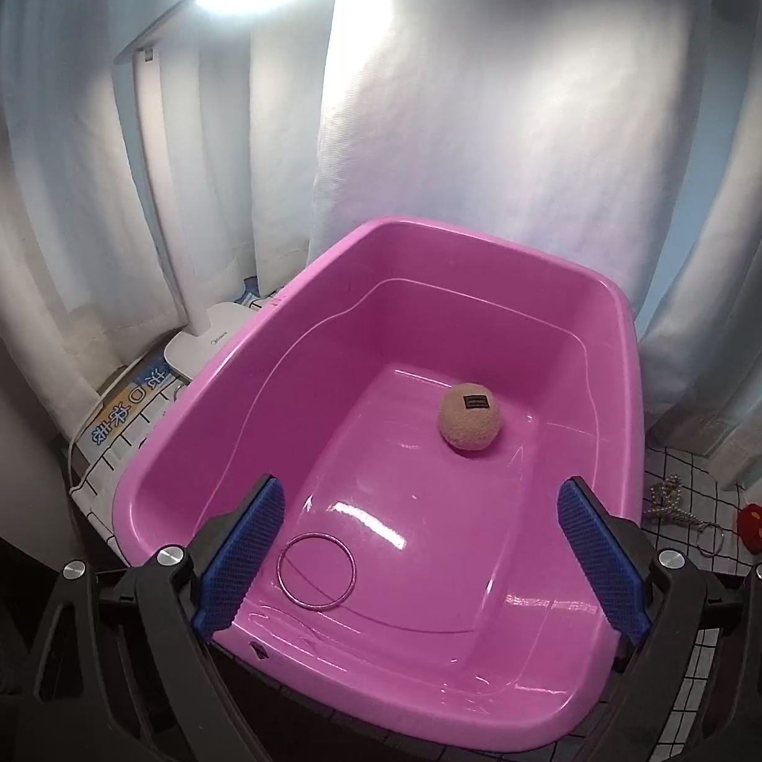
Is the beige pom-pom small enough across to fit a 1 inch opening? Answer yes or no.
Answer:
no
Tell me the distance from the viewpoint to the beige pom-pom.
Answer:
14.8 inches
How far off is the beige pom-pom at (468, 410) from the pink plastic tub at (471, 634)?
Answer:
8.4 inches
